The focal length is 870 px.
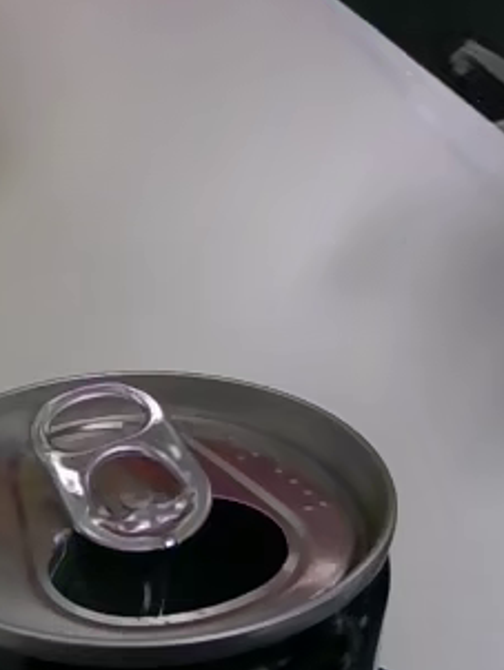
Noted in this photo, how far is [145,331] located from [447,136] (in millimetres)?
377

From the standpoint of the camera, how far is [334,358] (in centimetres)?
51.1

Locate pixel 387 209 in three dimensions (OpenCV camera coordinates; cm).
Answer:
(9.2, -8.6, 62.4)

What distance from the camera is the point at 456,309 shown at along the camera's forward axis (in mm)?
596

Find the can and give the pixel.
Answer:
[140,655]

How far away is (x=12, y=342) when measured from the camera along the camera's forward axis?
1.338 ft

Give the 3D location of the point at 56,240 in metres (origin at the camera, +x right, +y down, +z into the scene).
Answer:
(-0.104, -0.050, 0.460)

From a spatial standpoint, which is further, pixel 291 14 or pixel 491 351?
pixel 291 14

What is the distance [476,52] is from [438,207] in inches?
83.99

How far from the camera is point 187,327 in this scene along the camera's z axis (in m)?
0.469

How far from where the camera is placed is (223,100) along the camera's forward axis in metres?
0.604

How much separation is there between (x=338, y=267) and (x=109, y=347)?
0.183 metres

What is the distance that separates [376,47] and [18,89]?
0.350 m

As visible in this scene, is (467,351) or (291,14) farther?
(291,14)

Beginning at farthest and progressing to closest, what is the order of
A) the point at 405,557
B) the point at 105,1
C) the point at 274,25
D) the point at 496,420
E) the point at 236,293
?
the point at 274,25 → the point at 105,1 → the point at 496,420 → the point at 236,293 → the point at 405,557

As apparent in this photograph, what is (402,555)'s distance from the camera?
45.1 cm

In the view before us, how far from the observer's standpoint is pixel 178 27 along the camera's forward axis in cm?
63.0

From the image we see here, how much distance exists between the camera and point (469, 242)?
650 millimetres
